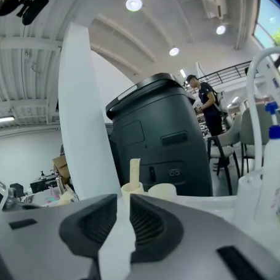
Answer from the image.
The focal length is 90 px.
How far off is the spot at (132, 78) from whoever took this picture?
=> 522.1 centimetres
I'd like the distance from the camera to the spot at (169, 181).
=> 44.8 centimetres
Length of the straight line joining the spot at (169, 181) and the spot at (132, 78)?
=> 622.7 centimetres
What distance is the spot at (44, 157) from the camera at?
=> 215.9 centimetres
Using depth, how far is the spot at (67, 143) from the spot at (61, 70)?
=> 61.4 centimetres
